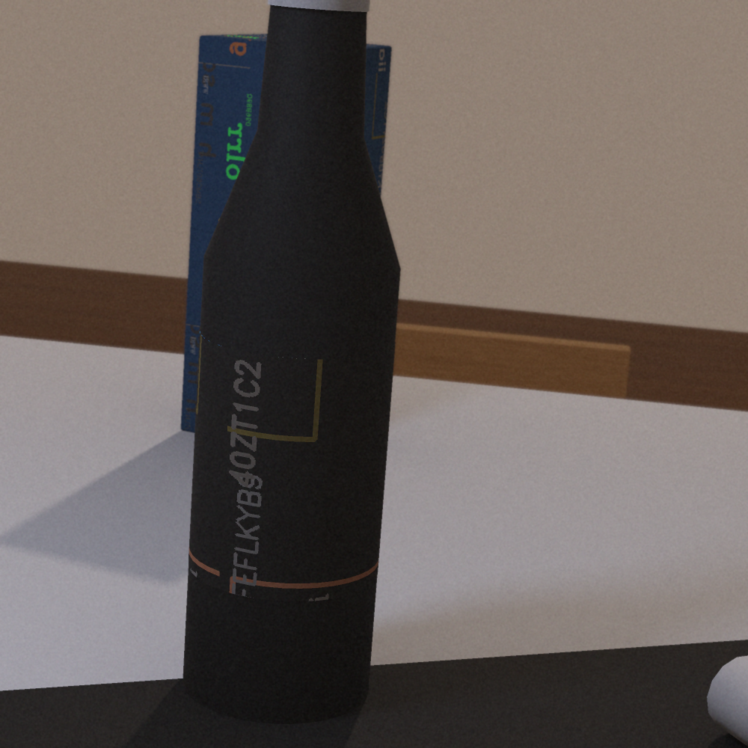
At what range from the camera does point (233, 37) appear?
805 mm

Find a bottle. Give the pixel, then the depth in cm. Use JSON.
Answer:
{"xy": [294, 393], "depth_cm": 50.7}

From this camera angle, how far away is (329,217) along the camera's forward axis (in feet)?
1.649

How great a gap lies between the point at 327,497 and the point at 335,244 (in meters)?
0.076

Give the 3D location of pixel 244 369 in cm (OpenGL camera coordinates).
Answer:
(-3.8, 0.1, -50.9)

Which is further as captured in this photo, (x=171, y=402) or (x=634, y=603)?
(x=171, y=402)

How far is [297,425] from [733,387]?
392.8cm

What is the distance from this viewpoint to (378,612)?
0.636 m

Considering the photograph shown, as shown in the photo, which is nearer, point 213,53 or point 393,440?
point 213,53

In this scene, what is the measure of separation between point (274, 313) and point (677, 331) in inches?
179.13

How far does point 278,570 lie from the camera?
520 mm

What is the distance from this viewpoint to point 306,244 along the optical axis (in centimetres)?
50.0

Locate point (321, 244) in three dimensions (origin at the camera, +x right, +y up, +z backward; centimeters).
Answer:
(-1.5, 3.7, -50.1)

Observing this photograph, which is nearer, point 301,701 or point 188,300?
point 301,701

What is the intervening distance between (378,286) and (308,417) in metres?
0.044

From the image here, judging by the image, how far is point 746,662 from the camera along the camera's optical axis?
1.771ft

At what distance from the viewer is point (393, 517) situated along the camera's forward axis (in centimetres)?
74.5

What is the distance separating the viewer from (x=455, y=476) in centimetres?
81.1
